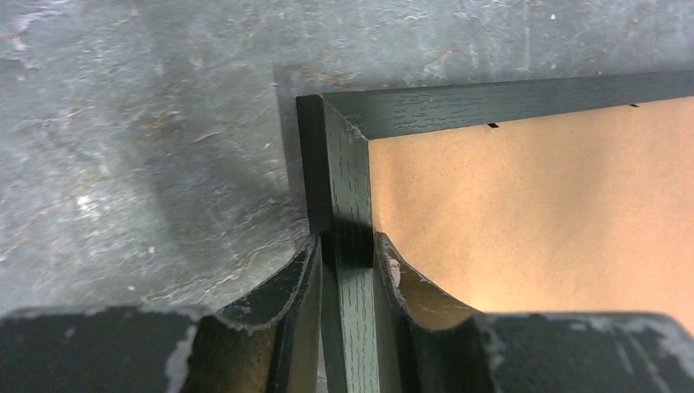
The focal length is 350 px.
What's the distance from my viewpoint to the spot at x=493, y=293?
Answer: approximately 0.198m
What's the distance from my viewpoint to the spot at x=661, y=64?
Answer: approximately 0.268m
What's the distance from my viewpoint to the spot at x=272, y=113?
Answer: approximately 0.139m
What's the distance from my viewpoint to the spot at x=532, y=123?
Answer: approximately 0.186m
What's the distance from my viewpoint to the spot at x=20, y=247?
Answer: approximately 0.111m
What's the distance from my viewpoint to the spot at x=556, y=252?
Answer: approximately 0.220m
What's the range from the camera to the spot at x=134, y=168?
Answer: approximately 0.121m
